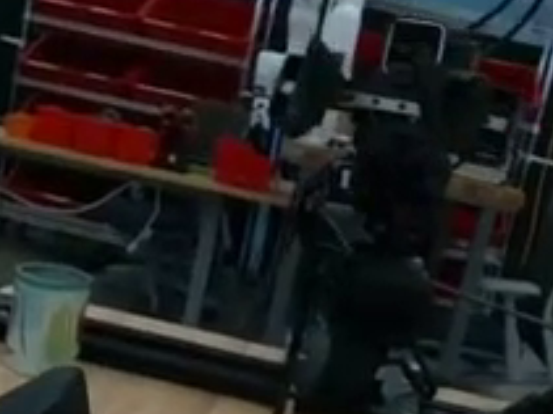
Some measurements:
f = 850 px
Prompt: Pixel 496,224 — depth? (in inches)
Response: 130 in

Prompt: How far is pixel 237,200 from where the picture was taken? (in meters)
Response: 3.50 m

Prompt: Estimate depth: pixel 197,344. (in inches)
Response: 35 in

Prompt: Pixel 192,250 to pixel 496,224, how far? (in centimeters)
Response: 126 cm

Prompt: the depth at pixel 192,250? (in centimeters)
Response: 361 cm

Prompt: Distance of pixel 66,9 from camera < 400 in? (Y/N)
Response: Y

